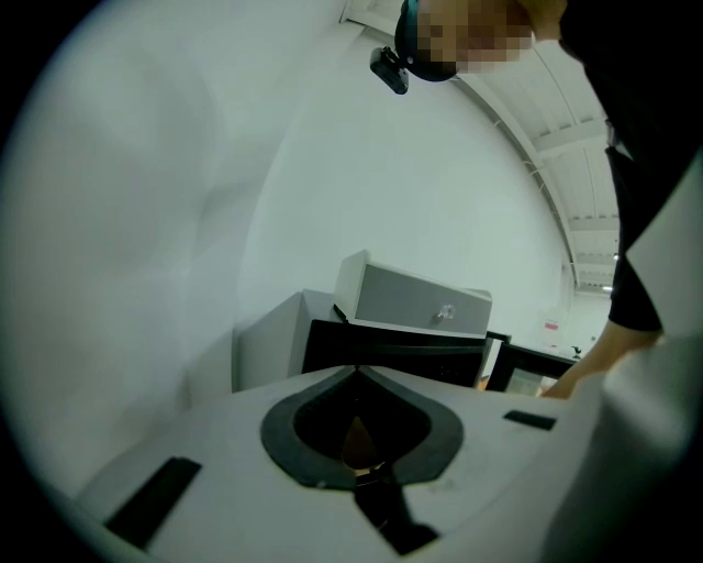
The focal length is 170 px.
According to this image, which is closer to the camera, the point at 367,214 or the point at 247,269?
the point at 247,269

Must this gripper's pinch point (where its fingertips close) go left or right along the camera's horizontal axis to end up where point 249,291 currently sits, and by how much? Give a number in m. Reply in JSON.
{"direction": "left", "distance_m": 0.297}

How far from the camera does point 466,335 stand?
0.220 meters

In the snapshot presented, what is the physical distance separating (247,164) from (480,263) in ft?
3.535

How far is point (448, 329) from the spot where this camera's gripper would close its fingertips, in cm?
15.9

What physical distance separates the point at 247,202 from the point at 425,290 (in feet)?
1.508

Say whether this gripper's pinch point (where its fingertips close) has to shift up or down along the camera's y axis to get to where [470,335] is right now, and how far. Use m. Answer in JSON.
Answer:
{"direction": "down", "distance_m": 0.033}

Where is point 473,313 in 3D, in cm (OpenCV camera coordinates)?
(18.4, 5.0, 21.7)

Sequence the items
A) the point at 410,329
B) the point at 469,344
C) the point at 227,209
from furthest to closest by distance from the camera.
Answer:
1. the point at 227,209
2. the point at 469,344
3. the point at 410,329

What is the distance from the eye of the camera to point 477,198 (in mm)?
733

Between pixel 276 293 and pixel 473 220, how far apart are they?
96.1cm

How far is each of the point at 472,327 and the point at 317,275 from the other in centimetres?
40.7

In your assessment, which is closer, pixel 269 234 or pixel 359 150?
pixel 269 234

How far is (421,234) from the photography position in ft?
2.020

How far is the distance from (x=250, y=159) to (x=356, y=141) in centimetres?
37.1

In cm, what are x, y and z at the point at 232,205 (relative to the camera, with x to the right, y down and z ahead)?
(-31.3, -19.9, 35.3)

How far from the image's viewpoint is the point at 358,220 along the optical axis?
20.65 inches

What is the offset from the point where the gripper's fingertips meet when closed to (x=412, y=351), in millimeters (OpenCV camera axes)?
(69, 37, 89)

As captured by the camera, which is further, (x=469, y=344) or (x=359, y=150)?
(x=359, y=150)

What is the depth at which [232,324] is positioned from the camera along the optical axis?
14.90 inches

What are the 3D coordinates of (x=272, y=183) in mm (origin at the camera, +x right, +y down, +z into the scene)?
(-236, -291, 421)

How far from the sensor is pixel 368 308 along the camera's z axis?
0.173 meters

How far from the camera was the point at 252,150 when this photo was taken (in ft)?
1.158

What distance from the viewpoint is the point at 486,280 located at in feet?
2.590

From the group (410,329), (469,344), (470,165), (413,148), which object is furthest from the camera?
(470,165)

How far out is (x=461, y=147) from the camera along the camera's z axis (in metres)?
0.688

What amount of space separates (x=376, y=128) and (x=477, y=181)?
655 mm
